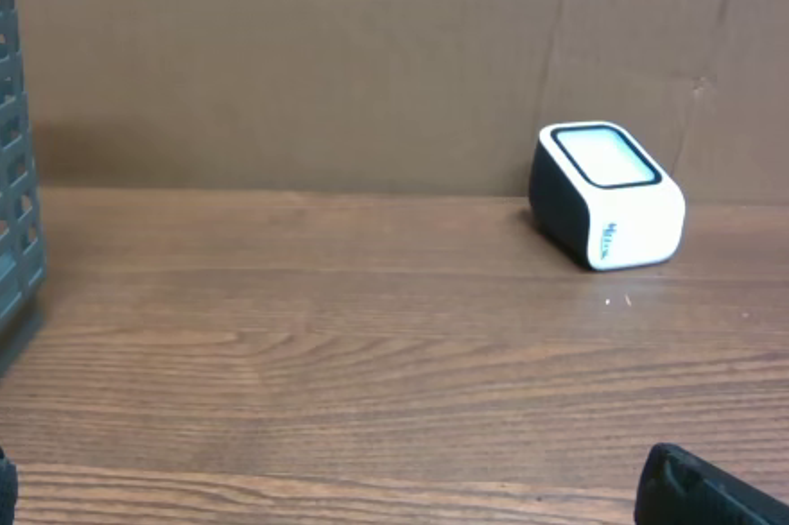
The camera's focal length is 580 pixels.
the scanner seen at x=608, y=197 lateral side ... right
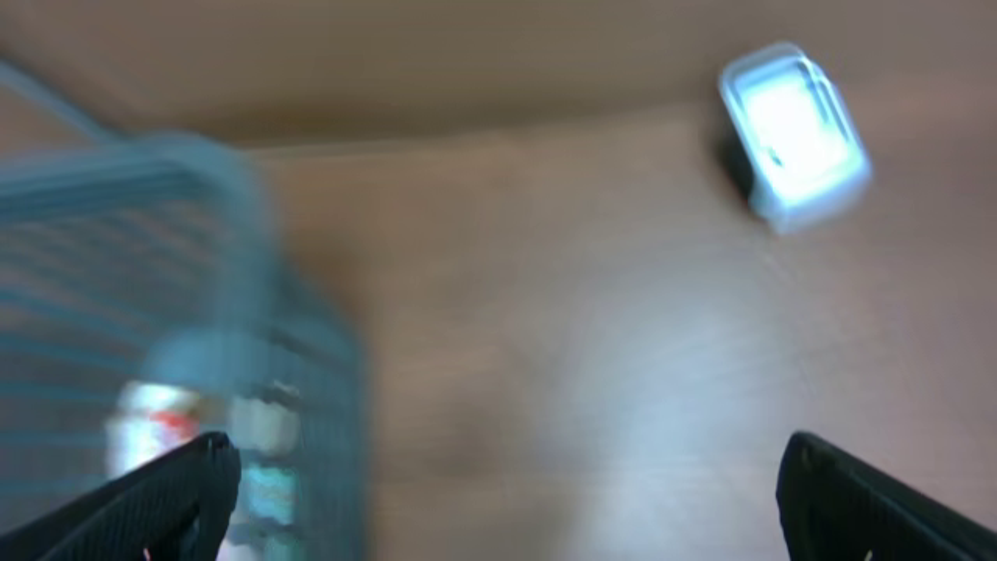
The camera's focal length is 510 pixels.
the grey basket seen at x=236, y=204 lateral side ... left
